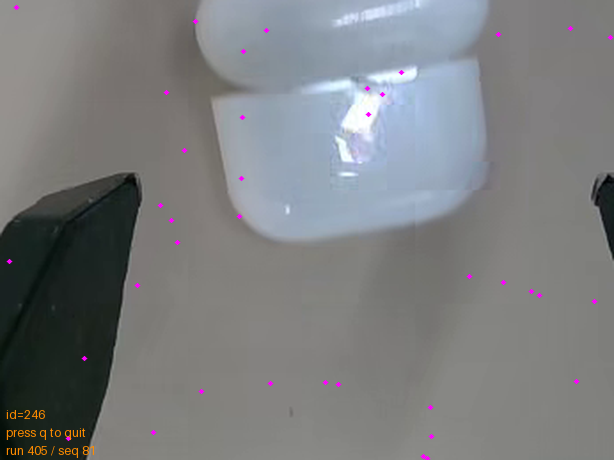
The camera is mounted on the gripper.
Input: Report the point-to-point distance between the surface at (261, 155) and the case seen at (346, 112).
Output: They're about 1.7 cm apart.
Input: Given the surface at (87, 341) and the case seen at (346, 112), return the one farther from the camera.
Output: The case seen at (346, 112) is farther.
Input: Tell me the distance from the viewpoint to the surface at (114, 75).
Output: Roughly 13.4 cm.
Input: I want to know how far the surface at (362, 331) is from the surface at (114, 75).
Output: ~7.2 cm
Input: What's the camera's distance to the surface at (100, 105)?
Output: About 13.4 cm from the camera.
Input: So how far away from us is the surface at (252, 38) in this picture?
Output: Somewhere near 11.5 cm.
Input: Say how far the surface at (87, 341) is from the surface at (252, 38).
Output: It's about 5.9 cm.
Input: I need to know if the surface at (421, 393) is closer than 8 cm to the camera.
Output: no
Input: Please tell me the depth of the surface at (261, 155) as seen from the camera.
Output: About 12.4 cm.
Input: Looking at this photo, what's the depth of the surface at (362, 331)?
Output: 14.9 cm.
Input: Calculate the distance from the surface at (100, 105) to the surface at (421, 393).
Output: 8.9 cm
